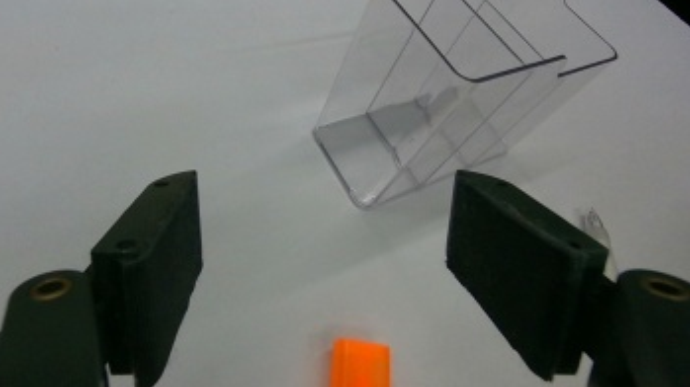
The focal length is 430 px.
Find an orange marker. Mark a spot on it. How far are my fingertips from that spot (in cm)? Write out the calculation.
Where the fingertips would meet: at (326, 198), depth: about 11.4 cm
Orange marker: at (352, 382), depth: about 17.2 cm
Forward = object depth - fingertip depth = 17.2 - 11.4 = 5.8 cm
Right of the fingertips: about 1.6 cm
Down from the fingertips: about 7.8 cm
Straight-line distance = sqrt(forward^2 + right^2 + down^2) = sqrt(5.8^2 + 1.6^2 + 7.8^2) = 9.9 cm
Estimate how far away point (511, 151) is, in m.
0.290
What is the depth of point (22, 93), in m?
0.227
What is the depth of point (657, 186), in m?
0.304
